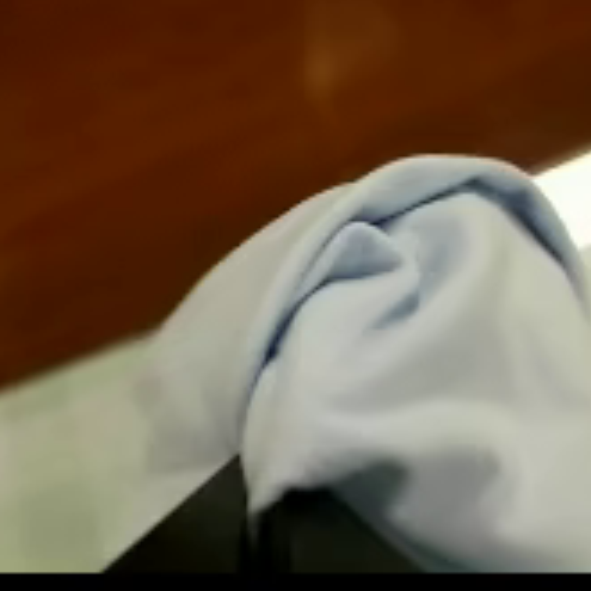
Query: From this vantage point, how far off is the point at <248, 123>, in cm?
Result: about 46.3 cm
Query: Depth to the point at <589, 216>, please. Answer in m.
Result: about 0.396 m
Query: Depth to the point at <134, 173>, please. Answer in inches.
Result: about 18.1 in
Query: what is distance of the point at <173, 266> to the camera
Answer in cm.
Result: about 42.7 cm
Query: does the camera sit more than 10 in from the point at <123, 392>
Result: yep
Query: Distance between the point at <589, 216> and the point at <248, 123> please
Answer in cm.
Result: about 18.7 cm
